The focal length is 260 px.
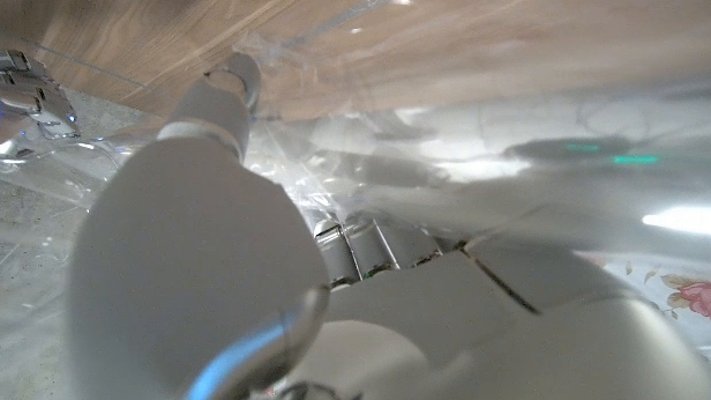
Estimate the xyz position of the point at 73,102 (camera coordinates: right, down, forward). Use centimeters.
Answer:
(-80.7, -25.5, 70.2)

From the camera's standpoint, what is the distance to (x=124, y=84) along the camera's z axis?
2.208 ft

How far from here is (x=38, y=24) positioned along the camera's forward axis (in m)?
0.455

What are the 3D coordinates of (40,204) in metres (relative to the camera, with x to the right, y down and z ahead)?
(-0.796, 0.010, 0.613)

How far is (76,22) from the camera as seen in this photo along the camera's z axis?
44.6cm

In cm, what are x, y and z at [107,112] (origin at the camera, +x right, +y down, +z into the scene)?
(-76.6, -24.7, 76.5)

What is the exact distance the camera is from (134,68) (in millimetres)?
590

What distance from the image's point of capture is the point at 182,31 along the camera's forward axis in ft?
1.506

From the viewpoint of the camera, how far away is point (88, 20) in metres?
0.439

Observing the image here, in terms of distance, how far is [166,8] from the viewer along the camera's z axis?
0.408m

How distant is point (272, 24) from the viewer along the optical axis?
425mm

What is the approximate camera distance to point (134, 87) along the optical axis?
67.7 cm
